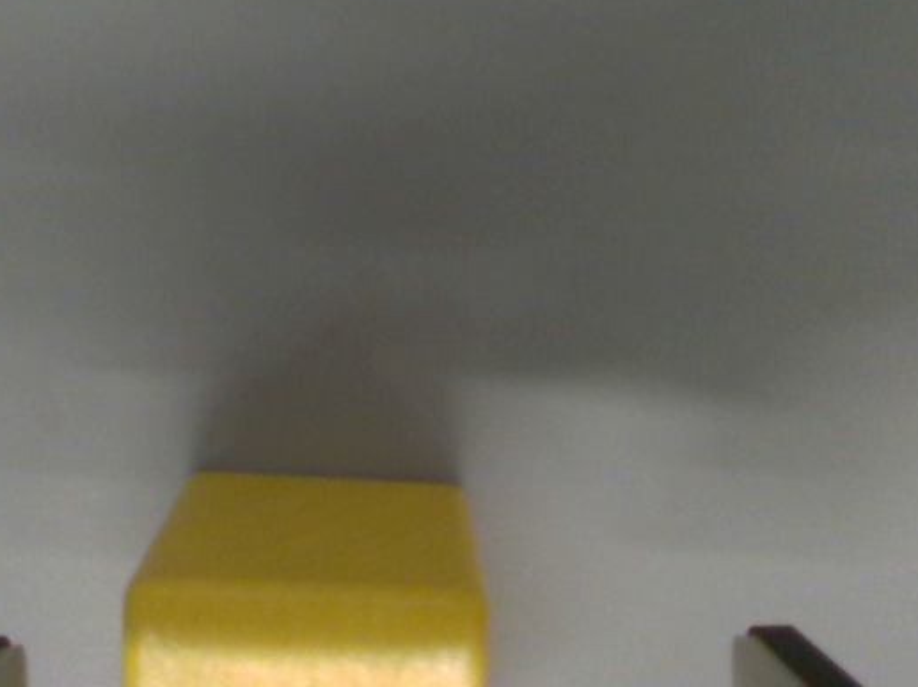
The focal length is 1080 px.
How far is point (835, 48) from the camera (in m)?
0.163
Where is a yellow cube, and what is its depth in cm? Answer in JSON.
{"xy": [279, 581], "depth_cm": 13.1}
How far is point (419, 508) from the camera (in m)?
0.160
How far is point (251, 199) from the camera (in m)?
0.167
